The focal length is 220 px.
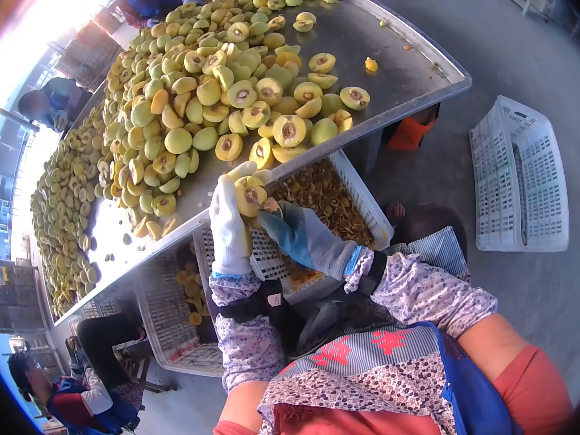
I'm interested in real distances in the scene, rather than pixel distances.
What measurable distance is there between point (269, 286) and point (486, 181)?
2.517 ft

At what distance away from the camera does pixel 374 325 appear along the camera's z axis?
1.046 feet

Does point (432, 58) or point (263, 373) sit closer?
point (263, 373)

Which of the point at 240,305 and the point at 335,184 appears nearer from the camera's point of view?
the point at 240,305

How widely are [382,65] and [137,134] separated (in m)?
0.595

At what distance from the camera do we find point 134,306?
0.930 meters

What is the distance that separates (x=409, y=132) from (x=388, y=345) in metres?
0.616

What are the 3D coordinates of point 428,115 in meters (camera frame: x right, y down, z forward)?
(0.415, -0.305, 0.524)

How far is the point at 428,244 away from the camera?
27.2 cm

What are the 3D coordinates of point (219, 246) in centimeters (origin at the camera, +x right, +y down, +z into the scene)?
(-9.9, 4.1, 30.3)

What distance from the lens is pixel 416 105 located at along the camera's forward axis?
0.316 meters

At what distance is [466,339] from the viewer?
6.54 inches

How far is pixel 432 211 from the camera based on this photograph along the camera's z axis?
0.302 metres

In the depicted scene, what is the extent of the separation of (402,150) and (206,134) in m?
0.646

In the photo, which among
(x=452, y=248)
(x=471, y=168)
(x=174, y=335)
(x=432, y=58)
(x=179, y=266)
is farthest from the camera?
(x=179, y=266)

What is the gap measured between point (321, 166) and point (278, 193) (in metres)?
0.159

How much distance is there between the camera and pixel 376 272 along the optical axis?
0.268 m

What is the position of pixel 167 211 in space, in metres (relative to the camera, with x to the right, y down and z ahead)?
(-0.281, -0.012, 0.456)

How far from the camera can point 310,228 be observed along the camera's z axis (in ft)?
0.982

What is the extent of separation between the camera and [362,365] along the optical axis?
0.665 ft

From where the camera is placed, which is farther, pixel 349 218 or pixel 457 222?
pixel 349 218

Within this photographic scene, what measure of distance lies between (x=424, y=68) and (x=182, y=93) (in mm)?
540

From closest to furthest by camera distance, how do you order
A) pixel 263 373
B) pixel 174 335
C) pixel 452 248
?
pixel 452 248 → pixel 263 373 → pixel 174 335
